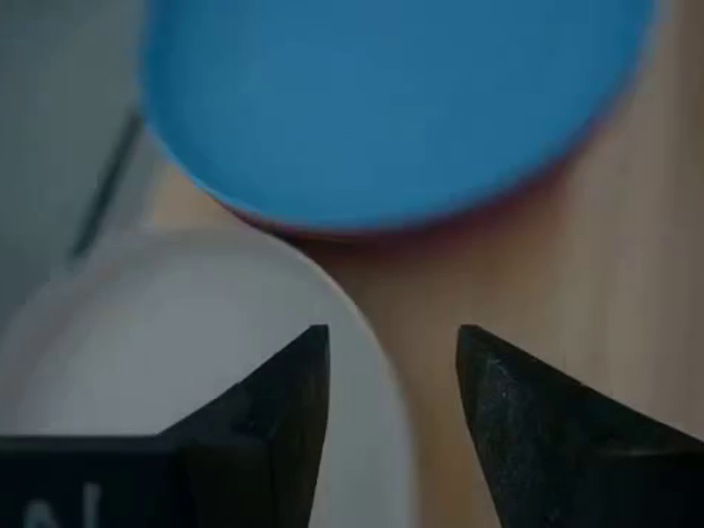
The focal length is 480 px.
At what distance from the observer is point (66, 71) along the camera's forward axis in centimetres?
153.3

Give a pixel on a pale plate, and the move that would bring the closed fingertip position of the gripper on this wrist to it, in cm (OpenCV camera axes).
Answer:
[181,368], offset (-7.8, 2.1, 7.5)

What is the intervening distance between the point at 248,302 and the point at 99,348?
0.227 feet

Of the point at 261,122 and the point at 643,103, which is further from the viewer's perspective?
the point at 643,103

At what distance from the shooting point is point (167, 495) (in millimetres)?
35

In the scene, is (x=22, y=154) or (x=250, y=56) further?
(x=22, y=154)

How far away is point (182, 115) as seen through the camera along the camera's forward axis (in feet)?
0.61

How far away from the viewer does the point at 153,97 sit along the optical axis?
179 millimetres

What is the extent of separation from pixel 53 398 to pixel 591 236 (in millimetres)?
238

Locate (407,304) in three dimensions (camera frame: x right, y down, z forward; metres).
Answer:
(0.022, 0.016, 0.190)

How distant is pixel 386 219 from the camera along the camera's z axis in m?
0.15

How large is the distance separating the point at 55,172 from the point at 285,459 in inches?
63.95

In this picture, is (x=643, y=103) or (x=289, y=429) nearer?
(x=289, y=429)

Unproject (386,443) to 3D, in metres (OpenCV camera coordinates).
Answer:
(0.011, 0.060, 0.156)

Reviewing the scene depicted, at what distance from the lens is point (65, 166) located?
1401mm

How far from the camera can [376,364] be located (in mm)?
163

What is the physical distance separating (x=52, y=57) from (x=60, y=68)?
0.07m

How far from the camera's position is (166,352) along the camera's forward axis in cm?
18.8
